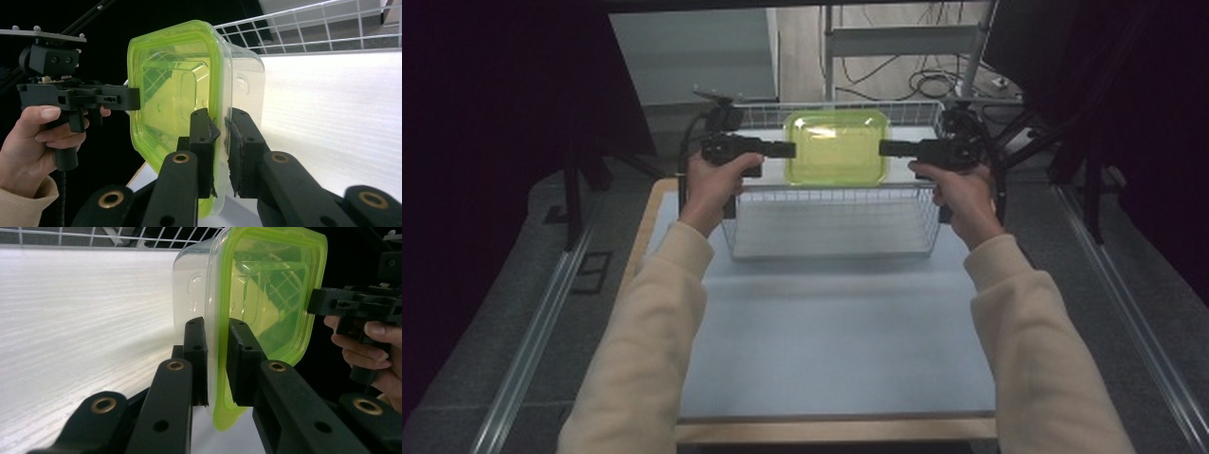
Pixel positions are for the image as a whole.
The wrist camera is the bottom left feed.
Question: Which of these is closer to the viewer: the point at 35,298 or the container at 264,289?
Answer: The container at 264,289

Question: Give the depth of the point at 216,326 relative to the camera. Round it. Say it as you would aloud.
Answer: Four inches

Question: Distance between the container at 264,289 and the point at 35,298 please
Round it. Say it as you would aloud.
Answer: Fourteen inches

Question: Tell me how far into the scene the point at 381,293 sits, measured from the camera. Round it. Say it as you would aloud.
Answer: Nine inches

Question: Does the gap between the lens and the point at 83,319 exceed 6 inches? Write 1 for yes and 0 for no.
Answer: 1

